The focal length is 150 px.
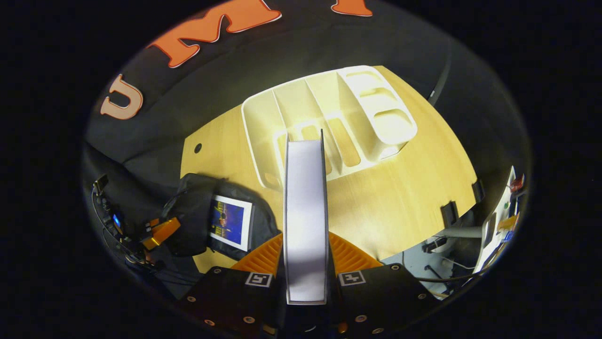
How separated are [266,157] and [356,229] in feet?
0.995

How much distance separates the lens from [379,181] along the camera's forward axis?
346mm

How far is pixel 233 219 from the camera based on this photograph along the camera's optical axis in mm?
380

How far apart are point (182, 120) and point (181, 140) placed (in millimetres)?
197

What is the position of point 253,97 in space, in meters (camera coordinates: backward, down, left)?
(-0.298, -0.202, 0.114)

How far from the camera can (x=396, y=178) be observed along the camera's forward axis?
33.6 centimetres

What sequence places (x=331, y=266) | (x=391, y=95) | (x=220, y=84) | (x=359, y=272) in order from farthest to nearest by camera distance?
(x=220, y=84), (x=391, y=95), (x=331, y=266), (x=359, y=272)

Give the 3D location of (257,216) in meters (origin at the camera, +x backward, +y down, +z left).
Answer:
(-0.374, 0.129, 0.117)

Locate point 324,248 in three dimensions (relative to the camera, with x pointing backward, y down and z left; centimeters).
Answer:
(-11.1, 7.1, -1.9)

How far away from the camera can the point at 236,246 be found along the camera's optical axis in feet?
1.196

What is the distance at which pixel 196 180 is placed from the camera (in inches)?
17.27

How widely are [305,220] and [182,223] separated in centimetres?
37.4

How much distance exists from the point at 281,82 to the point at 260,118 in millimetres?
263

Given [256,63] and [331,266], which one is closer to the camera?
[331,266]

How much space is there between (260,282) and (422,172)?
44.3cm

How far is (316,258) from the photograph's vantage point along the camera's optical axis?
108 mm

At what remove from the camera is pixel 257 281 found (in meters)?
0.061

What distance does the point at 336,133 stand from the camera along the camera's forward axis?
420mm

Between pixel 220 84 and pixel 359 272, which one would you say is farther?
pixel 220 84

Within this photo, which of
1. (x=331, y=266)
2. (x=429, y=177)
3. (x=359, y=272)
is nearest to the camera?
(x=359, y=272)

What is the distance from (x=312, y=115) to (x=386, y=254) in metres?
0.489

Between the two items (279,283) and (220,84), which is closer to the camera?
(279,283)

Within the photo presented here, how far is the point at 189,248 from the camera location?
30.2cm
